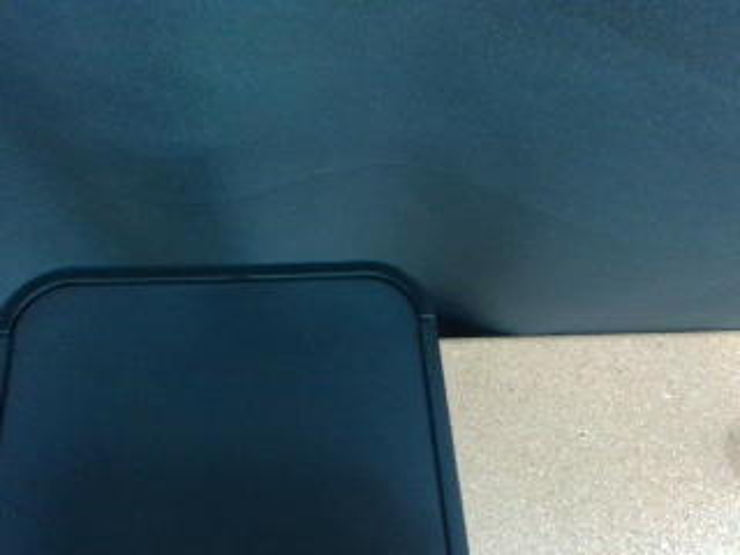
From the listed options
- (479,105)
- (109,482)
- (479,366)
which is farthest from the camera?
(479,366)

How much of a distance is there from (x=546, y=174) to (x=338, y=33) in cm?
12.7

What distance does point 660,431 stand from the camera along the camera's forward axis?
1.724 ft

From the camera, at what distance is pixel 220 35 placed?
0.253 metres

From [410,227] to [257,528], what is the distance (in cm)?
25.9

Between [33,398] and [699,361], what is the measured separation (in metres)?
0.506

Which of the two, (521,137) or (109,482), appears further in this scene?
(521,137)

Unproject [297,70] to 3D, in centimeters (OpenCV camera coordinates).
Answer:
(-3.3, -8.0, 27.6)

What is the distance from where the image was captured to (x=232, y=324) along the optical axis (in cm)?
19.4

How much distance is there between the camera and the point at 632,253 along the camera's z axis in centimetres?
38.9

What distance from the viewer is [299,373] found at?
0.190 metres

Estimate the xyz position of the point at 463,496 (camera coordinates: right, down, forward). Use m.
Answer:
(0.056, 0.149, 0.484)

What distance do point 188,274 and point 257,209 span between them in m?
0.174

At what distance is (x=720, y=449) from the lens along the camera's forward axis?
20.68 inches

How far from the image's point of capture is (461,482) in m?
0.489

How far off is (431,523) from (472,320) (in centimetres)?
35.7

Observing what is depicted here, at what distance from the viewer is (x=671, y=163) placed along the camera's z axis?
31.1 centimetres

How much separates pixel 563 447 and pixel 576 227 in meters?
0.204

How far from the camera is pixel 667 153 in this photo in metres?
0.306

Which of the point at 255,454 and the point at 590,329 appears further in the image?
the point at 590,329

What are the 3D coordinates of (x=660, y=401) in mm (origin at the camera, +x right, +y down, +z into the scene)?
(210, 94, 537)

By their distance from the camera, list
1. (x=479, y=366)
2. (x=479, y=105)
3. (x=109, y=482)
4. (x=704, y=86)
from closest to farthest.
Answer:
(x=109, y=482)
(x=704, y=86)
(x=479, y=105)
(x=479, y=366)
